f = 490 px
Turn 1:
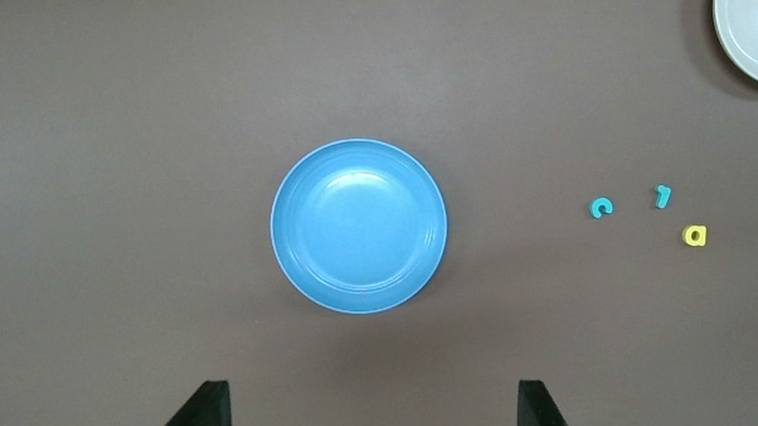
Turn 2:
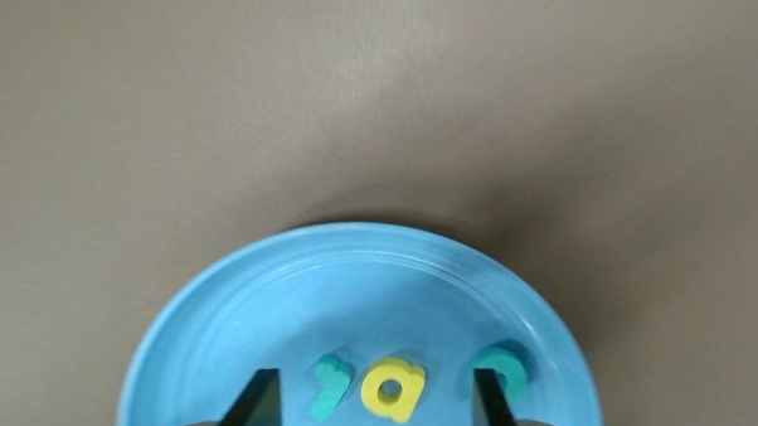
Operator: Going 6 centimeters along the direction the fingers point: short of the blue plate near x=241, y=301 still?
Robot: no
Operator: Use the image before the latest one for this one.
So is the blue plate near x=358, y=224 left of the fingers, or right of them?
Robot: left
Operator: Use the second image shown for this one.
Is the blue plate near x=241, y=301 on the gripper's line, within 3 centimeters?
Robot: no
